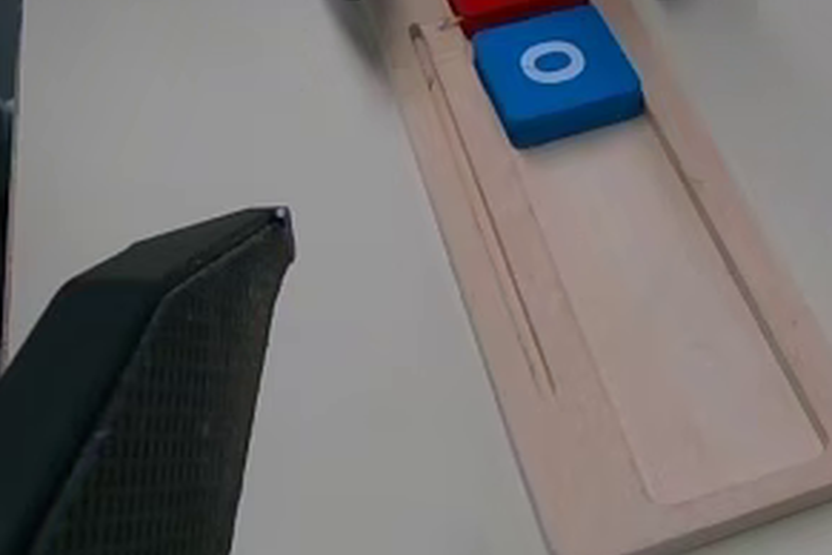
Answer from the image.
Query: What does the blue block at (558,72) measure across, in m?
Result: 0.032 metres
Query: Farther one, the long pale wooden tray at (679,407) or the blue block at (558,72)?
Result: the blue block
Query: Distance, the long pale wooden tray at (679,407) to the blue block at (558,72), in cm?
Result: 8.0 centimetres
